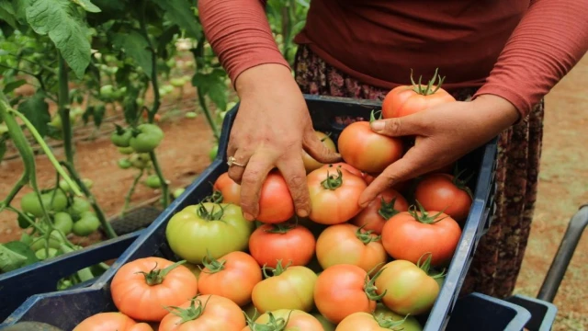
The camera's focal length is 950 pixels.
the red tomato at pixel [152, 288] depth value: 33.4 inches
the surface at [503, 266] to the surface at [425, 47] depth separation: 7.7 inches
more remote of the surface at [517, 203] and the green tomato at pixel [208, 231]: the surface at [517, 203]
range to the surface at [369, 33]: 40.6 inches
the red tomato at pixel [152, 288] to the surface at [425, 47] dist: 15.6 inches
